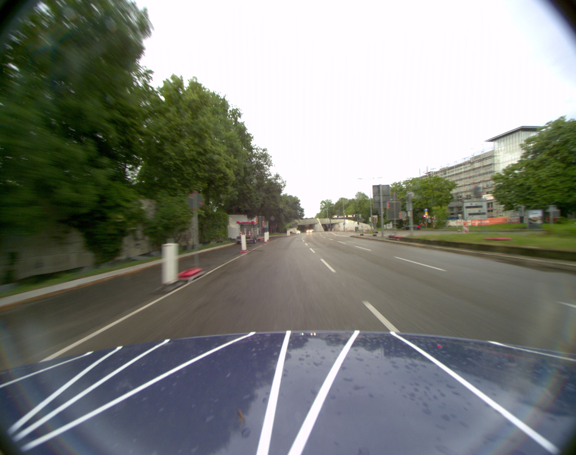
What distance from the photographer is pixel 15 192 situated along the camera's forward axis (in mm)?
8321

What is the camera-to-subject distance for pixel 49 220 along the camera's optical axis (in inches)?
335

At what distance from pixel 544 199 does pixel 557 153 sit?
9244mm

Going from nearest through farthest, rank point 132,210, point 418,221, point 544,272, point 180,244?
point 544,272
point 132,210
point 180,244
point 418,221

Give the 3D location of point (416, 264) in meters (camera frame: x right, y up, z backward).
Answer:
(5.63, -1.52, -8.96)

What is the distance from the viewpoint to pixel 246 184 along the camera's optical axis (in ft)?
109

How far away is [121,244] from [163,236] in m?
2.12

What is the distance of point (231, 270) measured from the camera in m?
8.53

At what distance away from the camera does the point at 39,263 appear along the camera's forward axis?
9206mm

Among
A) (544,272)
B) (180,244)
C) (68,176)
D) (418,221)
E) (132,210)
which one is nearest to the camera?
(544,272)

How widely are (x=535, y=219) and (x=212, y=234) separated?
133 feet

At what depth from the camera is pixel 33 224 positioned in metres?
7.83

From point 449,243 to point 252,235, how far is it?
64.8 ft

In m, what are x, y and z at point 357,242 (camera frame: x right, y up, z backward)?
(7.25, -1.35, -21.60)

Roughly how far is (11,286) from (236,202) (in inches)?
1016

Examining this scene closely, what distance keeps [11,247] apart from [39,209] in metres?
2.16

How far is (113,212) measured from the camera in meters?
10.7

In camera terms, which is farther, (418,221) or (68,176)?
(418,221)

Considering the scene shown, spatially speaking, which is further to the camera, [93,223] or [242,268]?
[93,223]

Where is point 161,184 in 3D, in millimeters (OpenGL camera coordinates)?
(-9633, 3389, -15224)

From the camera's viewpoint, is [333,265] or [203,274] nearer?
[203,274]

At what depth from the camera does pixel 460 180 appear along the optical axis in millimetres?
62211

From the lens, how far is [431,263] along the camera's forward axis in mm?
9113
